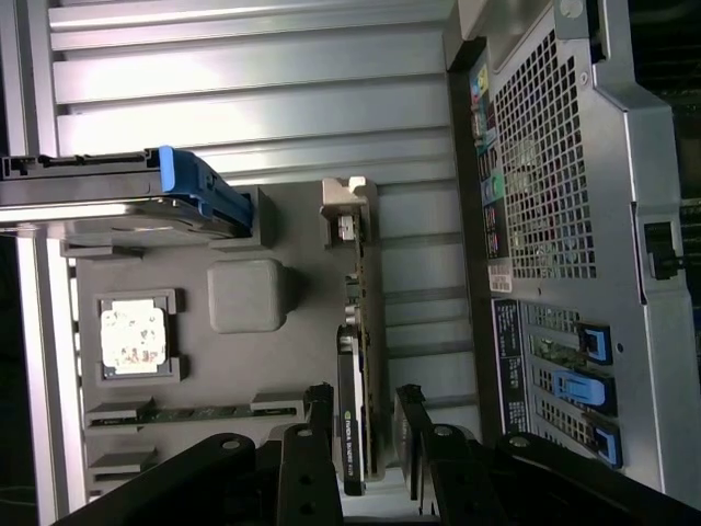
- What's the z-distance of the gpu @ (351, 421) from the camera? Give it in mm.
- About 233 millimetres.
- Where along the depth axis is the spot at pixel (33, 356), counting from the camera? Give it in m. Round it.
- Roughly 0.31 metres from the viewpoint.
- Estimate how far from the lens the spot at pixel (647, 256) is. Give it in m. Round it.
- Looks like 0.15 metres.
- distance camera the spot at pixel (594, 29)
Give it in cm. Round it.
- Estimated at 17 centimetres.
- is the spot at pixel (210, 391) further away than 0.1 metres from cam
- Yes.
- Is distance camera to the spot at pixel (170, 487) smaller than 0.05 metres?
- No.
